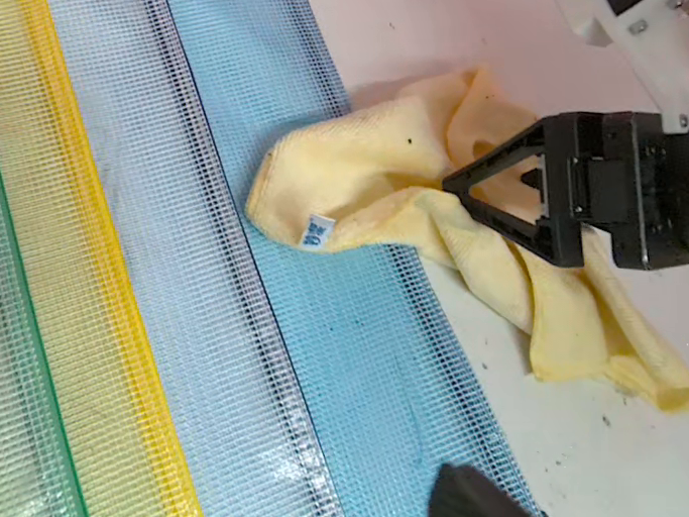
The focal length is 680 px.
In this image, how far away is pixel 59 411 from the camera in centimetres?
28.1

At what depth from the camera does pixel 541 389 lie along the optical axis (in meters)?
0.455

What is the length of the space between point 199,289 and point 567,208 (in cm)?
18.1

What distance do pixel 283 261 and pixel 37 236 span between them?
0.437 ft

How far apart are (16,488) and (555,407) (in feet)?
1.001

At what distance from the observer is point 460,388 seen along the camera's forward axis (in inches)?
16.51

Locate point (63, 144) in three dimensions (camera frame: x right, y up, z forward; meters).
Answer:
(-0.135, 0.049, 0.310)

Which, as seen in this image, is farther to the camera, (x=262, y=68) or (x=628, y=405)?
(x=628, y=405)

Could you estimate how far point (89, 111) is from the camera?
326 mm

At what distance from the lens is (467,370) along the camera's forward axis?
0.426 m

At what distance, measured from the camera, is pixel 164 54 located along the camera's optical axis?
0.364 metres

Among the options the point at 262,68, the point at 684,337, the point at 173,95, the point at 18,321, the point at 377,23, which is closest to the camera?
the point at 18,321

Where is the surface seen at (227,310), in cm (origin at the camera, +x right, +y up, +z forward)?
(-5.8, -2.4, 34.4)

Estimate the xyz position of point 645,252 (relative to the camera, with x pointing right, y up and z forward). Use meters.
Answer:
(0.126, 0.007, 0.368)

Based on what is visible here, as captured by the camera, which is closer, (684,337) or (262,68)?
(262,68)

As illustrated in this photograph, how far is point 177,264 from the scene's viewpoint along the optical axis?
0.334 meters

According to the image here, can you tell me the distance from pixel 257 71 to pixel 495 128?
0.491 feet

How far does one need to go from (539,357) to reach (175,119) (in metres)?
0.242

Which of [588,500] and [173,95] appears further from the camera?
[588,500]

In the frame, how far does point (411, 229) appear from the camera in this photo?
416 millimetres

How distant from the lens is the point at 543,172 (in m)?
0.388

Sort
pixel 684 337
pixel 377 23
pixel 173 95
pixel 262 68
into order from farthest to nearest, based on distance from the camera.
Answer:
pixel 684 337
pixel 377 23
pixel 262 68
pixel 173 95

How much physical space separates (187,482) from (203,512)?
13 mm
